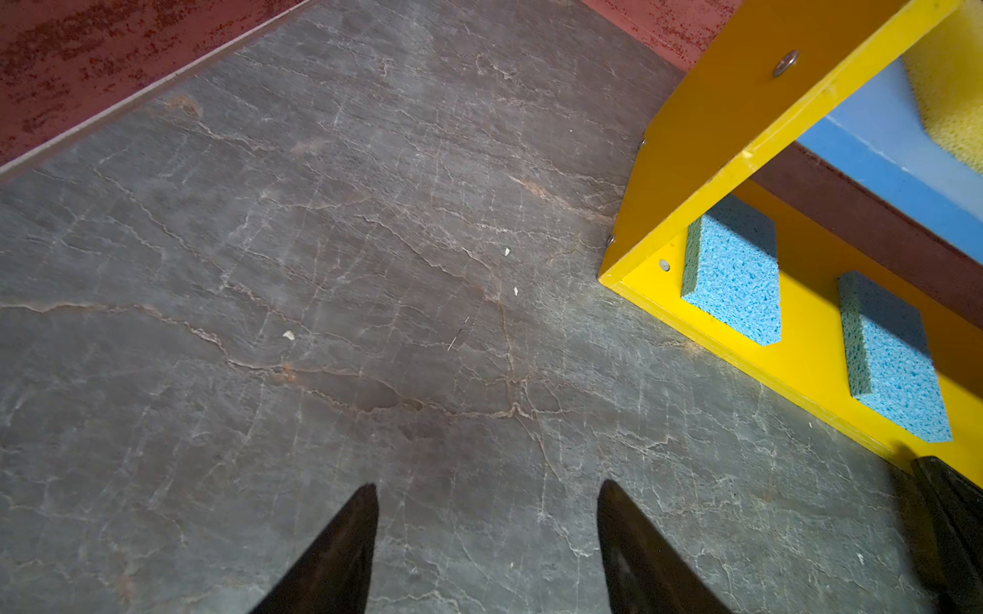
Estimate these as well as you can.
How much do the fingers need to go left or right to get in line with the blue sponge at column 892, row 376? 0.322 m to the right
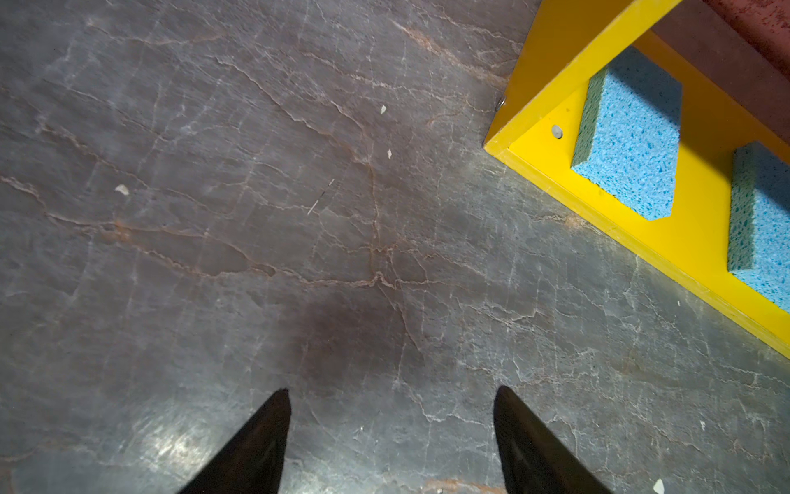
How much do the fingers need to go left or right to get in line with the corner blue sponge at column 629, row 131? 0.173 m to the right
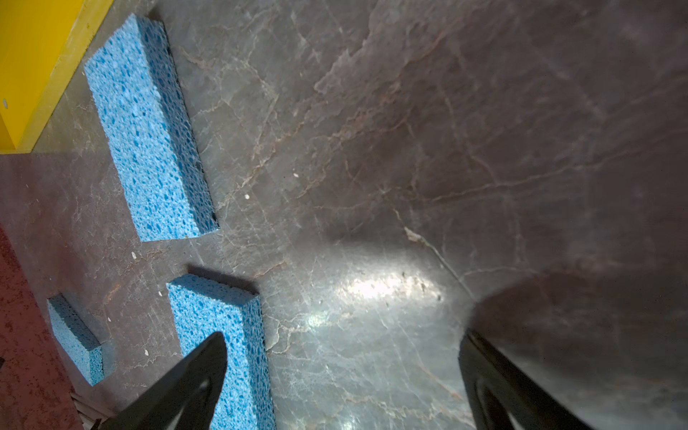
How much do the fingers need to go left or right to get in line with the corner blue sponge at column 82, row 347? 0.349 m to the left
